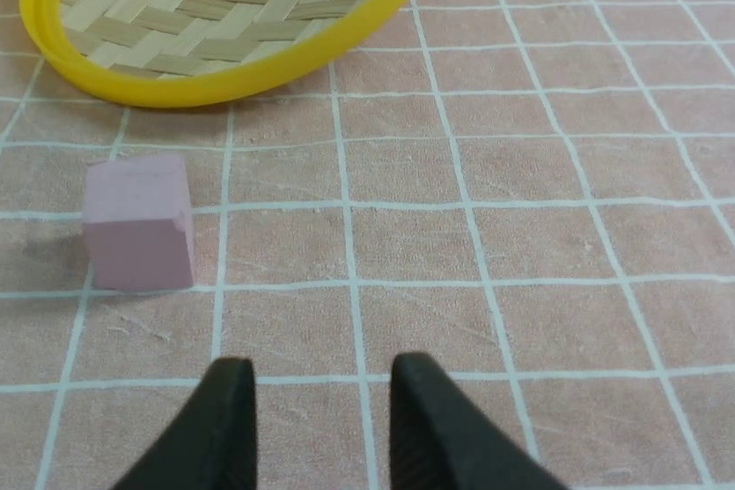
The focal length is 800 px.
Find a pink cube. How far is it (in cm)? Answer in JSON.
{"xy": [135, 188], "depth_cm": 27.5}
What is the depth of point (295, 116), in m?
0.36
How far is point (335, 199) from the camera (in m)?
0.32
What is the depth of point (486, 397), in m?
0.25
